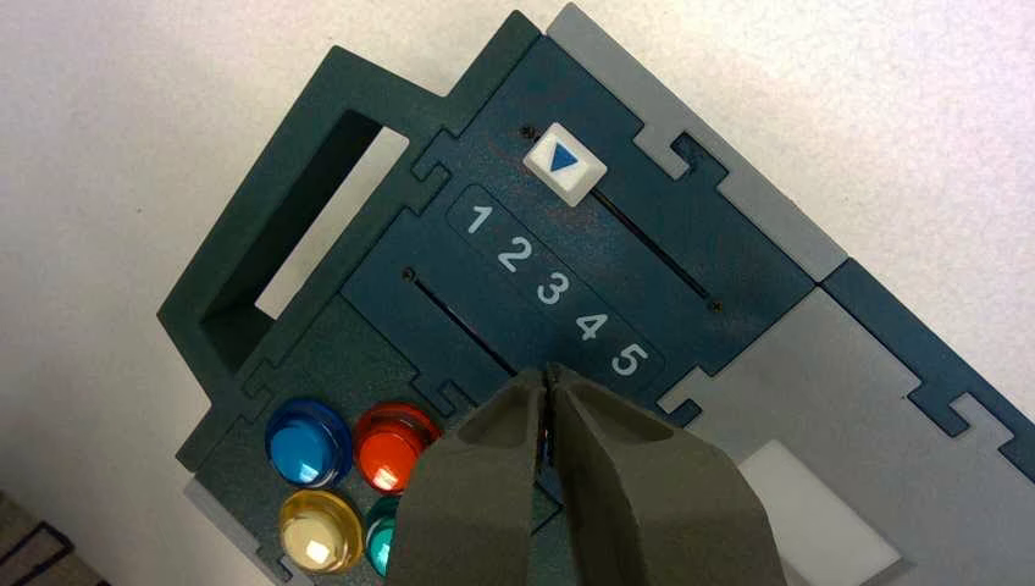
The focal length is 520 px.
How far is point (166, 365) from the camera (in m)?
0.296
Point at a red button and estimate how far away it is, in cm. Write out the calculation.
Location: (397, 432)
Edge pixels: (364, 479), (414, 406)
Size in pixels = sqrt((414 - 364)^2 + (479 - 406)^2) = 88 px
Physical size: about 2.8 cm
Distance = focal length * physical size / size in pixels = 520 * 2.8 / 88 = 16.5 cm
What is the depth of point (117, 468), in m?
0.319
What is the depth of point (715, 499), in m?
0.072
